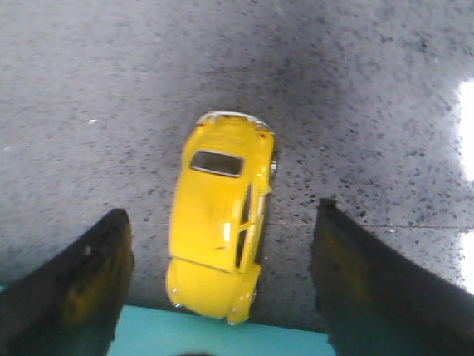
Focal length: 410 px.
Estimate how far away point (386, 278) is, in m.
0.079
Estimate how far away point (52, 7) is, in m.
0.253
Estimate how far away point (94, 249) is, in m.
0.083
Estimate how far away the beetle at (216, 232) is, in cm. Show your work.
Physical size ≈ 9.9 cm
Edges: (205, 315), (234, 112)
Apparent size = √((234 - 205)² + (315 - 112)²) = 205 px
Distance from the camera = focal length · physical size / apparent size = 410 · 9.9 / 205 = 19.8 cm
